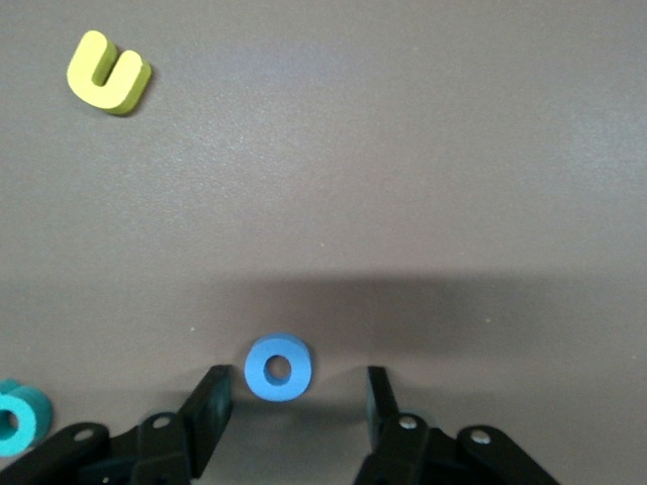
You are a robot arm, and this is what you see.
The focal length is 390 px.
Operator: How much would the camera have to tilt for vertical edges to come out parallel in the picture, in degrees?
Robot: around 88 degrees
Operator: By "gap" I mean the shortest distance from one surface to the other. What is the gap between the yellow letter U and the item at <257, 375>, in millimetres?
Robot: around 98 mm
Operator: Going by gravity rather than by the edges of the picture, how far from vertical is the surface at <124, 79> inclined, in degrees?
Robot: around 89 degrees
